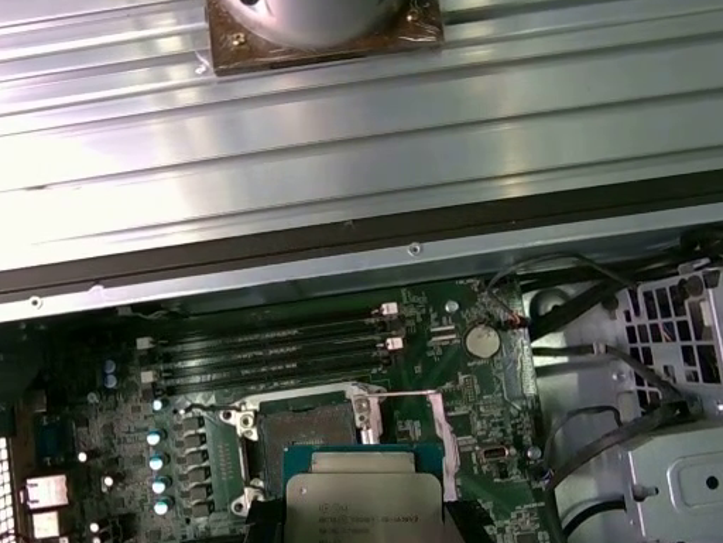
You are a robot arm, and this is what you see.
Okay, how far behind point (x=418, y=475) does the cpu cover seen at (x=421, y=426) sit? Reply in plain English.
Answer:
By about 187 mm.
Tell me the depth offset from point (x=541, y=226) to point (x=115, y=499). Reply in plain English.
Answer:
Close to 118 mm.
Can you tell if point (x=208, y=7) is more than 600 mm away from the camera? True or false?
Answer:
False.
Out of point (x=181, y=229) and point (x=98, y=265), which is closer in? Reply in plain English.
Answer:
Point (x=98, y=265) is closer to the camera.
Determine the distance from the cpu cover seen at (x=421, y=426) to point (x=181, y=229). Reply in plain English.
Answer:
Somewhere around 200 mm.
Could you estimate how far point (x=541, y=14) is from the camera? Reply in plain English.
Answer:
The camera is 398 mm from point (x=541, y=14).
